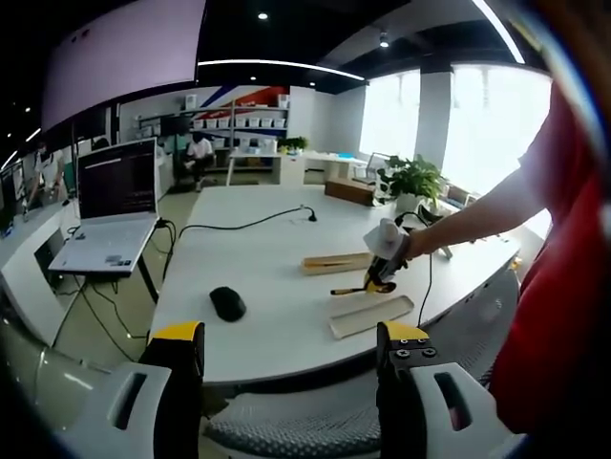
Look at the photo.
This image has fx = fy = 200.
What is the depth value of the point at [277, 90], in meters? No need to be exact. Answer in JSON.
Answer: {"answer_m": 4.83}
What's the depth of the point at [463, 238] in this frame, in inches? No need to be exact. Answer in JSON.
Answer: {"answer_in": 12}
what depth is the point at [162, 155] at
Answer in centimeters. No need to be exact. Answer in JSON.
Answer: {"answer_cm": 336}
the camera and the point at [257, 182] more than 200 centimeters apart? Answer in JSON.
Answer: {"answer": true}
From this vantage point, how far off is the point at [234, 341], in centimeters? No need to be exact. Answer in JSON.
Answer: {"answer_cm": 34}
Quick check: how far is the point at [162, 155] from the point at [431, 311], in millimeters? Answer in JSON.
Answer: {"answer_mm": 4730}
